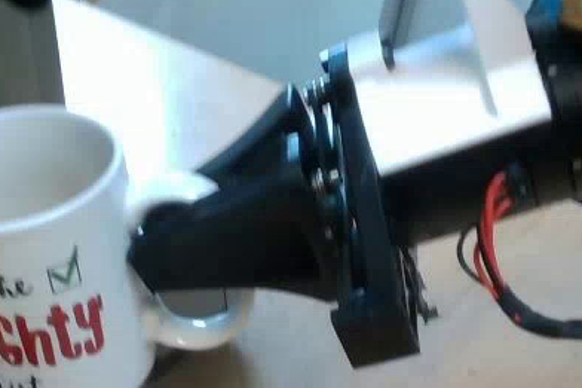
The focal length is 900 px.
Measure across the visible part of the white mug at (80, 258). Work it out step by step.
Physical size: about 11.7 cm
Edges: (15, 107), (136, 387)
Size in pixels = sqrt((136 - 15)^2 + (387 - 107)^2) = 305 px
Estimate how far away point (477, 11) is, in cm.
25.3
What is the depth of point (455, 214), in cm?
28.5
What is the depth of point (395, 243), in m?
0.276
